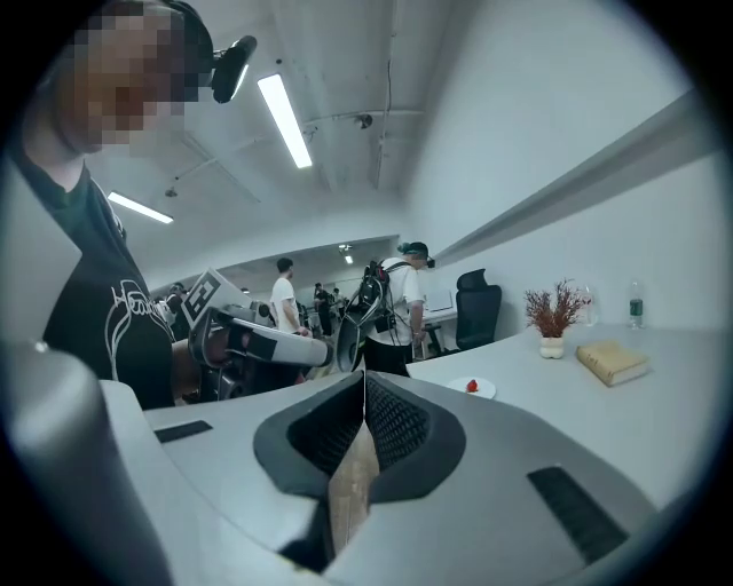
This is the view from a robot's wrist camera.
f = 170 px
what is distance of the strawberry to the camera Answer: Approx. 43 centimetres.
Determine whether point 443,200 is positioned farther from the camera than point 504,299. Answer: Yes.
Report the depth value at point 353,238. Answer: Approx. 302 centimetres.
